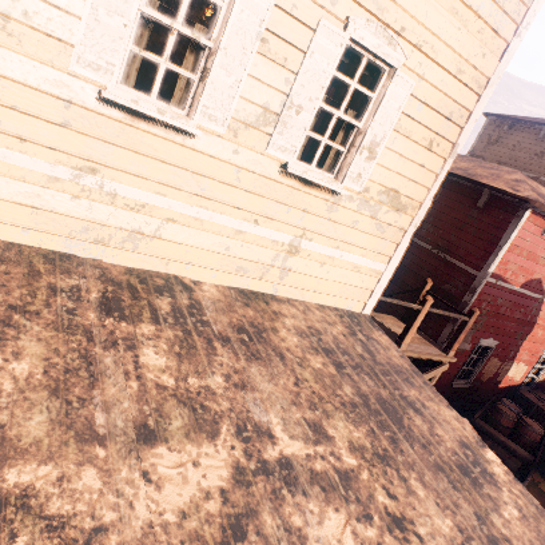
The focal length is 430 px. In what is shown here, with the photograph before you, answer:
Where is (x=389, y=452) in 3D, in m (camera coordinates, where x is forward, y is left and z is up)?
(3.92, -1.05, -1.63)

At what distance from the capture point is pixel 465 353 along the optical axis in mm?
12585

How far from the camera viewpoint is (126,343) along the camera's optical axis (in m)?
3.47

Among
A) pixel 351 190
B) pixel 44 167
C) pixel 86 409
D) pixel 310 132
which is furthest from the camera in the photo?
pixel 351 190

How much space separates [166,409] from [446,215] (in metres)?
11.3

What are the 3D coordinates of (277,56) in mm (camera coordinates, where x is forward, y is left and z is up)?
(4232, -35, 2123)

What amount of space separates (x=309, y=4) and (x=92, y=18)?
6.66 ft

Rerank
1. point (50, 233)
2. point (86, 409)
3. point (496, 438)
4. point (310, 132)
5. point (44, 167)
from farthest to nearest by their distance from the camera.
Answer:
point (496, 438) → point (310, 132) → point (50, 233) → point (44, 167) → point (86, 409)

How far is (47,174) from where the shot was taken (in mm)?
3760

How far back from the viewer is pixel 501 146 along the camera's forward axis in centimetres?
2070

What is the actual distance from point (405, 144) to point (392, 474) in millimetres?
3847

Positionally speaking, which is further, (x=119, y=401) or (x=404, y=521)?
(x=404, y=521)

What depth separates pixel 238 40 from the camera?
3.95 metres

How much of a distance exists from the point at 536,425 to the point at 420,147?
10170mm

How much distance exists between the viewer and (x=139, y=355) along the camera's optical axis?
3424 millimetres

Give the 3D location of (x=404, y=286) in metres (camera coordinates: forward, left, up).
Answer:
(13.12, -3.94, -0.43)

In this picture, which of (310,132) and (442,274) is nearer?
(310,132)

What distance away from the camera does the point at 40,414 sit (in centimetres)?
254

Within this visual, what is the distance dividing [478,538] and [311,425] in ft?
5.15

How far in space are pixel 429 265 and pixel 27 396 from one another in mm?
11698

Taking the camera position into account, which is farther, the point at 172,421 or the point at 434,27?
the point at 434,27

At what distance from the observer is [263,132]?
179 inches

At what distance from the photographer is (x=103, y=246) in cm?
430
